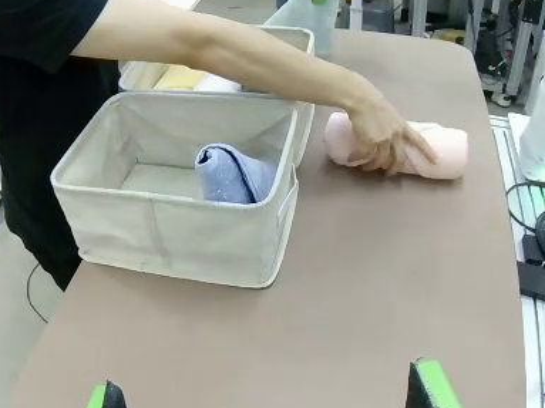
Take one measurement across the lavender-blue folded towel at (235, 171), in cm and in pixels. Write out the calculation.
Actual span ≈ 5.8 cm
Opposite edges: (233, 202), (237, 151)
Span in pixels = √((237 - 233)² + (202 - 151)²) = 51 px
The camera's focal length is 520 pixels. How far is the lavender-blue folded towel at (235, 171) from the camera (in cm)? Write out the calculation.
Distance from the camera = focal length · actual span / span in pixels = 520 · 5.8 / 51 = 59.1 cm
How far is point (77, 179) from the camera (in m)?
0.67
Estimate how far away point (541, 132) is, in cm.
90.8
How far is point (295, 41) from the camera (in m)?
0.83
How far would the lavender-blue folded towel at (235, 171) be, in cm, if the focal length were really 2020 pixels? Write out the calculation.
Distance from the camera = focal length · actual span / span in pixels = 2020 · 5.8 / 51 = 229.7 cm
